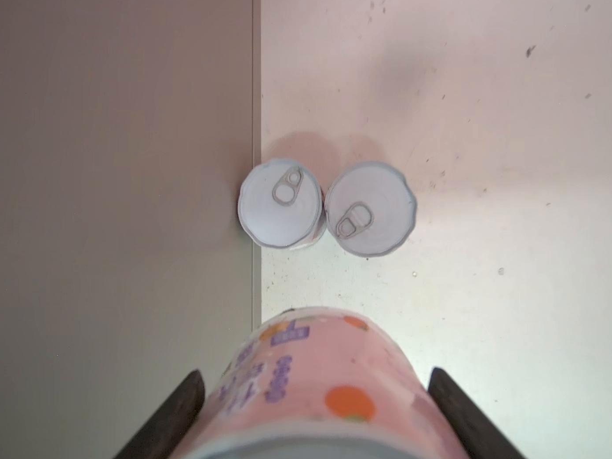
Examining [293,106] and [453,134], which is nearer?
[453,134]

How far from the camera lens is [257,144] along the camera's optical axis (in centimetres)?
32.0

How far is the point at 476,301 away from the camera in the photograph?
277 millimetres

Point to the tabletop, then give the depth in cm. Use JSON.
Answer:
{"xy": [545, 138], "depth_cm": 27.8}

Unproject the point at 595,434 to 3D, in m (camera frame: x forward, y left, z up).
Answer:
(0.253, -0.246, -0.162)

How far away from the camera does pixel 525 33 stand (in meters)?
0.29

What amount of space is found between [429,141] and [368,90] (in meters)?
0.08

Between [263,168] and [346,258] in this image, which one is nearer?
[263,168]

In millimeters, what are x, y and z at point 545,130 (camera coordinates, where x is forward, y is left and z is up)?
(278, -232, 89)

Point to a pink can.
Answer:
(330, 352)

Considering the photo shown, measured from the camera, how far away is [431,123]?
29.8cm

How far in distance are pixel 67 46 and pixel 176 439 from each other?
0.13m

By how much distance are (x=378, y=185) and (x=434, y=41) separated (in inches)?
7.12

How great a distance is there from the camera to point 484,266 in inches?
10.97

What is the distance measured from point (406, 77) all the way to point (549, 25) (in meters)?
0.14

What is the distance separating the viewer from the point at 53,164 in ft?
0.35

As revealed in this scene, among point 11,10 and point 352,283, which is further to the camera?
point 352,283

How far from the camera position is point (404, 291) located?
0.29 meters

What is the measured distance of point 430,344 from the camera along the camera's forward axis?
28.2 cm
